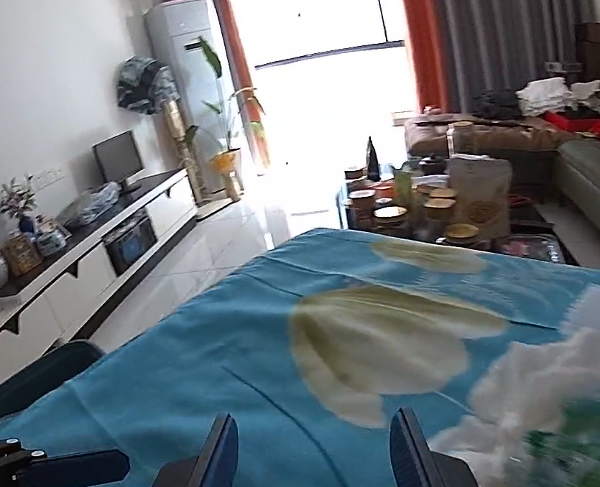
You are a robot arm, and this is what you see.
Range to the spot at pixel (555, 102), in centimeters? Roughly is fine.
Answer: 227
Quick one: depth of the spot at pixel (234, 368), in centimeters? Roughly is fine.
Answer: 30
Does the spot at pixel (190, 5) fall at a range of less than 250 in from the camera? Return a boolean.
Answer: true
